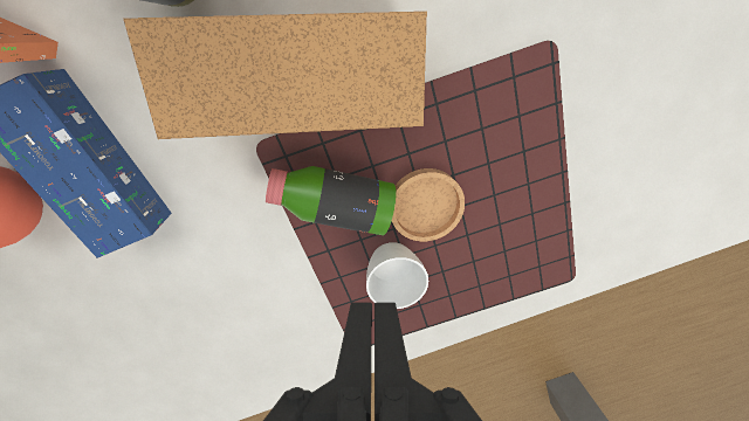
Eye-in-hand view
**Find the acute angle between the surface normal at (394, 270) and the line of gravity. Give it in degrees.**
0 deg

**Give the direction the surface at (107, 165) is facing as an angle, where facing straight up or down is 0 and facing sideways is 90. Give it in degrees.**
90 deg

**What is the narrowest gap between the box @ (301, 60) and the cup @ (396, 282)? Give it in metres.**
0.130 m

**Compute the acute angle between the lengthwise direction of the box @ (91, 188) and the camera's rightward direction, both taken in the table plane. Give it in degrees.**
68 deg

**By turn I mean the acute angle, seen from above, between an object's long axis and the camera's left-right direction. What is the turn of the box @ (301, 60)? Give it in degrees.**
1 deg

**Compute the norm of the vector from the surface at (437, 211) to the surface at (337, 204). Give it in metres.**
0.113 m

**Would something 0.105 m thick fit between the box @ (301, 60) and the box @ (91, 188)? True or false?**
false

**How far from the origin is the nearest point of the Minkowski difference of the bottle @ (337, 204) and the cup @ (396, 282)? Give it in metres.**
0.021 m

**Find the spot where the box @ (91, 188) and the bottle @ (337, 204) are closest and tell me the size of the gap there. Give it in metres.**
0.094 m

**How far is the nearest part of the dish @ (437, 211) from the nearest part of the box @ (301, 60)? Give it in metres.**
0.063 m

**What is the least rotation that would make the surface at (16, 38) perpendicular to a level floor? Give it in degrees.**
0 deg

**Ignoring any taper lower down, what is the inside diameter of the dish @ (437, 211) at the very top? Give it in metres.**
0.064 m

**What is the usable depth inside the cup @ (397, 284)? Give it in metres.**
0.035 m

